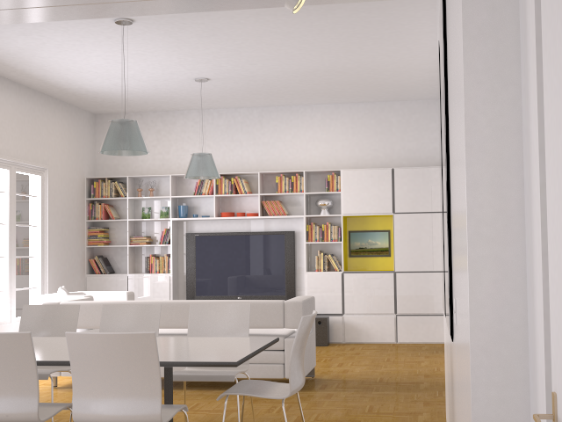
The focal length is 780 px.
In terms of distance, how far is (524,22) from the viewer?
83.3 inches

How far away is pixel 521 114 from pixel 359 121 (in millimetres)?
9374

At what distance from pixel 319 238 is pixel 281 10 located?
15.4 ft

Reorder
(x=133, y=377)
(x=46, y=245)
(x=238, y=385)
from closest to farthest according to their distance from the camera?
(x=133, y=377) → (x=238, y=385) → (x=46, y=245)

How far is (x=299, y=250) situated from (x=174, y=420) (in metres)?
5.56

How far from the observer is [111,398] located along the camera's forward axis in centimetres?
396

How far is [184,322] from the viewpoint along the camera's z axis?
751 centimetres

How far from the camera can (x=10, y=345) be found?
4016mm

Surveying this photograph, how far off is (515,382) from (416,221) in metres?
8.82

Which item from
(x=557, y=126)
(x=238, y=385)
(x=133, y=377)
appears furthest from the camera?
(x=238, y=385)

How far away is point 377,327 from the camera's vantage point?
35.9 feet

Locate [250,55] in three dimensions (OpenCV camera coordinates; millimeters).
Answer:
(-335, -1729, 8722)

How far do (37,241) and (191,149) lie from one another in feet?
9.02

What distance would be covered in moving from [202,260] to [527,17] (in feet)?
32.4

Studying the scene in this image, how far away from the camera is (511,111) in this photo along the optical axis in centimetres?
222

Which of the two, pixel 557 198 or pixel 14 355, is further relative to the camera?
pixel 14 355

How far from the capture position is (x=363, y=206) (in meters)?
11.1

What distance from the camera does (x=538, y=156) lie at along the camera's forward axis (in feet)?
5.55

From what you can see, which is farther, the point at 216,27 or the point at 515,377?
the point at 216,27

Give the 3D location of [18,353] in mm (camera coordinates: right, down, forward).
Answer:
(-1338, 730, 4031)

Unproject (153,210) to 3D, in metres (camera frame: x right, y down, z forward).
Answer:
(-1.94, -0.01, 11.95)

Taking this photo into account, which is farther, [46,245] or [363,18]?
[46,245]

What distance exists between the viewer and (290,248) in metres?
11.4
